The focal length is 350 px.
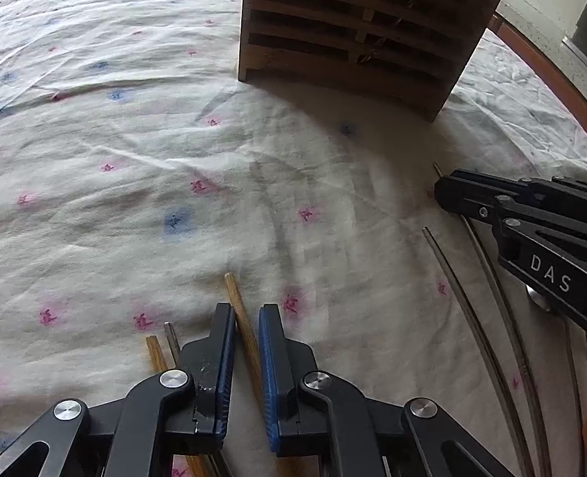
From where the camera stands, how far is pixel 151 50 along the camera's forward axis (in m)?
0.203

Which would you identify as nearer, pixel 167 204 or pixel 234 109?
pixel 167 204

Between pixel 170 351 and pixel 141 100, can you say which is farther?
pixel 141 100

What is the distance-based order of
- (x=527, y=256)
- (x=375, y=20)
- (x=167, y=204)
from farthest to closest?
(x=375, y=20) → (x=167, y=204) → (x=527, y=256)

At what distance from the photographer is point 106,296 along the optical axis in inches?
4.68

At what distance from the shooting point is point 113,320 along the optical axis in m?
0.115

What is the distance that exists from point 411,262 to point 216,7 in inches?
10.49

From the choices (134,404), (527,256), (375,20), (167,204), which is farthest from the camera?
(375,20)

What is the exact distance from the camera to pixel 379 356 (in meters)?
0.132

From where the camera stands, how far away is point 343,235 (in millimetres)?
157

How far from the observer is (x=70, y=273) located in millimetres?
119

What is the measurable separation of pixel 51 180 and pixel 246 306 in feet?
0.367

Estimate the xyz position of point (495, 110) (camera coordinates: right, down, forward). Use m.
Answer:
(0.189, -0.112, 0.263)

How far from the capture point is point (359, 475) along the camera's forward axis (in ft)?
0.167

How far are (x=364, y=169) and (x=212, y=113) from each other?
3.50 inches

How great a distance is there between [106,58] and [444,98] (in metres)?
0.237

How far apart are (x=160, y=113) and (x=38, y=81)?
0.336ft

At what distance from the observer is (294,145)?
0.590 feet

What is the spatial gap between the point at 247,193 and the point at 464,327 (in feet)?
0.398

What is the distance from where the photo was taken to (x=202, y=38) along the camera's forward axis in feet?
0.726

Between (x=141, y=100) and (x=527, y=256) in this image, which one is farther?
(x=141, y=100)

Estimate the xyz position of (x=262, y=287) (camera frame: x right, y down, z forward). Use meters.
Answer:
(-0.012, 0.019, 0.136)

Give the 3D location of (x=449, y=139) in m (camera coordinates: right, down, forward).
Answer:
(0.112, -0.067, 0.219)
